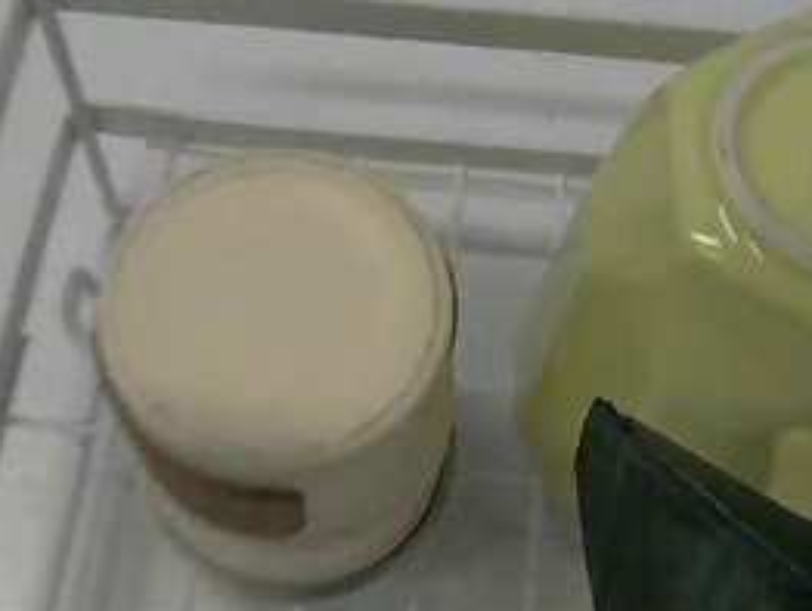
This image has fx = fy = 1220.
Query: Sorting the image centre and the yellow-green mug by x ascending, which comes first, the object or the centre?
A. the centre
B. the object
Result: A. the centre
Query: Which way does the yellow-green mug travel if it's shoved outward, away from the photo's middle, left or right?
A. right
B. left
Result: A. right
